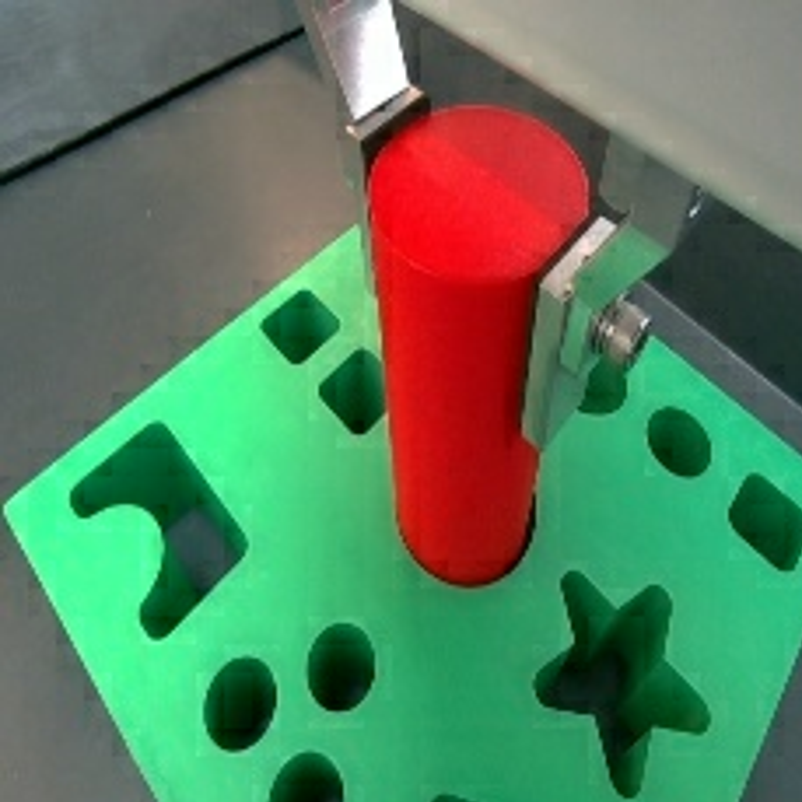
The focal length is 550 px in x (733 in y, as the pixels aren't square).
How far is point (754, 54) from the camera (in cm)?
6.2
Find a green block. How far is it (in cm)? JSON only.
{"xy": [306, 709], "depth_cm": 16.9}
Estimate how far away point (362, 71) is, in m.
0.127
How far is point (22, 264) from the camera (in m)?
0.314
